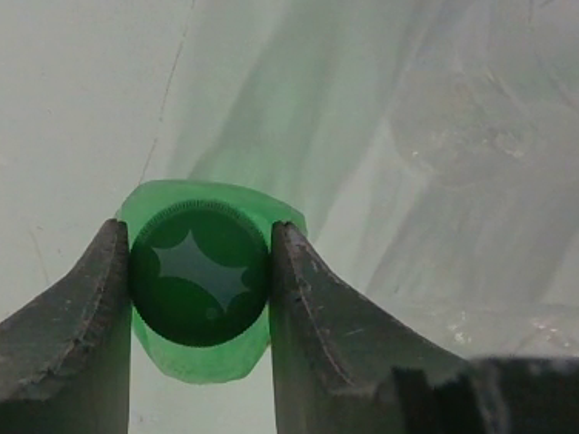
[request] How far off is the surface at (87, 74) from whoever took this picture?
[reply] 11.4 inches.
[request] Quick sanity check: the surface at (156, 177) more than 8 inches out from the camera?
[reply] Yes.
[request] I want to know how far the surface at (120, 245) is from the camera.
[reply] 5.0 inches.
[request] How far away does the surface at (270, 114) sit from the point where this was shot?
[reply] 11.7 inches.
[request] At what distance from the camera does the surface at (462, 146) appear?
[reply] 12.0 inches.
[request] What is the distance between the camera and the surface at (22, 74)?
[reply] 11.3 inches.
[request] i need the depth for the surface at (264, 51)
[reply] 11.8 inches.
